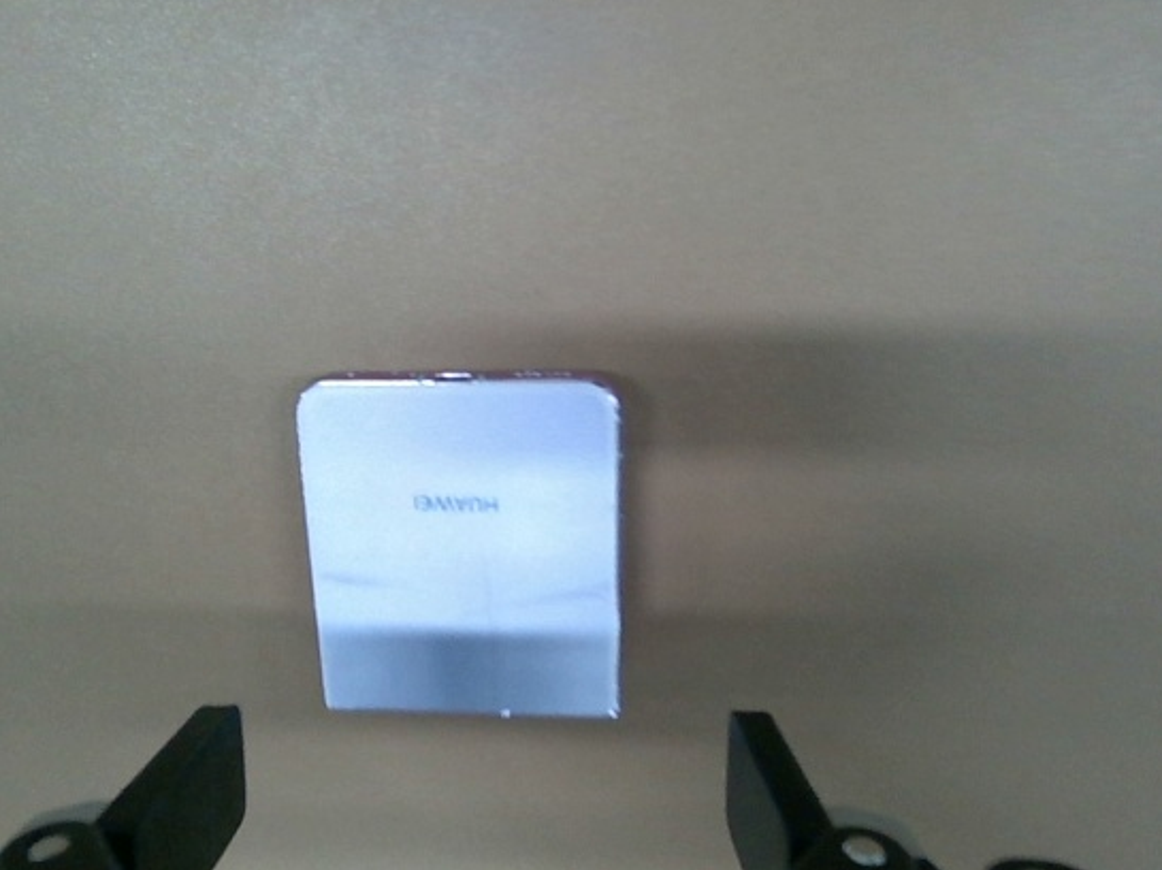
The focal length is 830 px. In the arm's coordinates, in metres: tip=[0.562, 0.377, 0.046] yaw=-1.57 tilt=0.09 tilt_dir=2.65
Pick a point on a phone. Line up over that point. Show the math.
Phone: pixel (461, 491)
Where the gripper would land: (508, 657)
Offset right in the picture ≈ -0.010 m
Offset up in the picture ≈ 0.041 m
Picture right, in the arm's axes = (cos(yaw), sin(yaw)) = (cos(-1.57), sin(-1.57)) = (0.001, -1.000)
Picture up, in the arm's axes = (-sin(yaw), cos(yaw)) = (1.000, 0.001)
Move = offset right × picture right + offset up × picture up = -0.010 × (0.001, -1.000) + 0.041 × (1.000, 0.001) = (0.041, 0.010) m
Target = tip + move = (0.562, 0.377) + (0.041, 0.010) = (0.603, 0.387) m
Distance to move = √(0.041² + 0.010²) = 0.042 m
Lined up already (within 0.02 m)? 0.042 ≥ 0.02, so no
